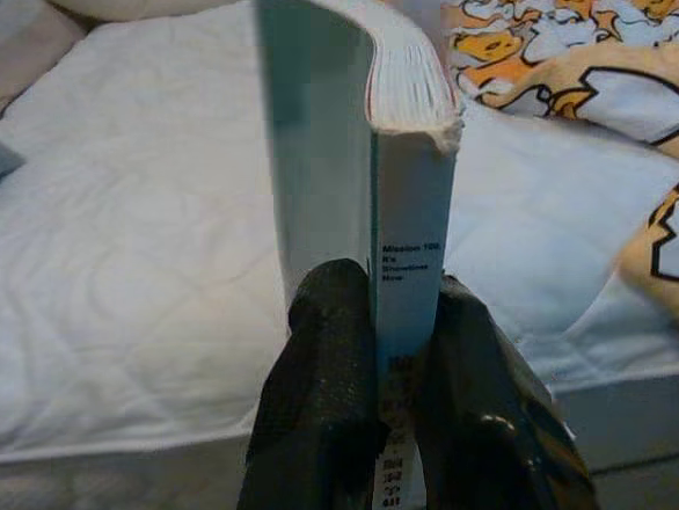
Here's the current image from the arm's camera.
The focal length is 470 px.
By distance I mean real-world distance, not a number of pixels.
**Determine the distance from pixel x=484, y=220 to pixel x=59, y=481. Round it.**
46 centimeters

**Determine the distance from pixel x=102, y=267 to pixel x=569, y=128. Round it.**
52 centimeters

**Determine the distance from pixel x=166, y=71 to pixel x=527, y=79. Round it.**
64 centimeters

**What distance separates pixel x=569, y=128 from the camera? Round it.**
53 centimeters

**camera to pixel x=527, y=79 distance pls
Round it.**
54 centimeters

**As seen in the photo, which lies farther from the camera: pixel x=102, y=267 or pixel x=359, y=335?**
pixel x=102, y=267

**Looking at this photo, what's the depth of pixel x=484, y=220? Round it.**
45 centimeters

